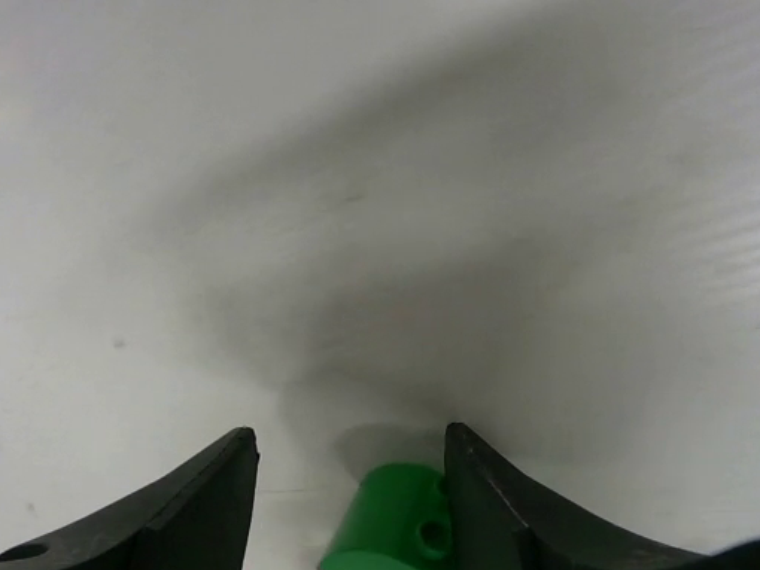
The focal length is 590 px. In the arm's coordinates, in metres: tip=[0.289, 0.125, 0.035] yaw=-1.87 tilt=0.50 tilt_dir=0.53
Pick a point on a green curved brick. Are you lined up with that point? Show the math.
Green curved brick: at (389, 551)
Going straight down, the gripper lands at: (367, 413)
Offset right in the picture ≈ 0.019 m
Offset up in the picture ≈ -0.010 m
Picture right, in the arm's axes = (cos(yaw), sin(yaw)) = (cos(-1.87), sin(-1.87)) = (-0.295, -0.956)
Picture up, in the arm's axes = (-sin(yaw), cos(yaw)) = (0.956, -0.295)
Move = offset right * picture right + offset up * picture up = 0.019 * (-0.295, -0.956) + (-0.010) * (0.956, -0.295) = (-0.015, -0.015) m
New position = tip + move = (0.289, 0.125) + (-0.015, -0.015) = (0.274, 0.110) m
Distance to move = sqrt((-0.015)^2 + (-0.015)^2) = 0.021 m
Lined up (within 0.02 m)? 0.021 >= 0.02, so no
